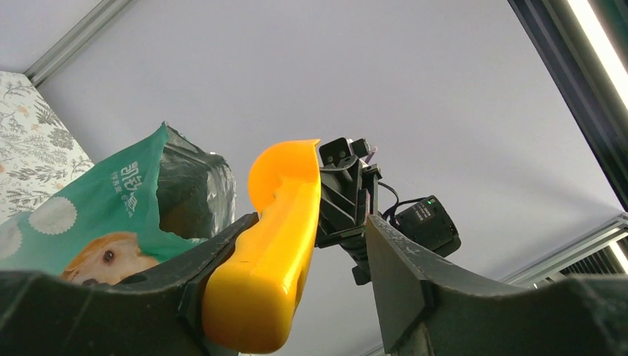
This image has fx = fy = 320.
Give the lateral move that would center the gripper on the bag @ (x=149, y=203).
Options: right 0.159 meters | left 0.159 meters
left 0.159 meters
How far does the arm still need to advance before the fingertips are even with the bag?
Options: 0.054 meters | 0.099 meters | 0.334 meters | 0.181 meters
0.099 meters
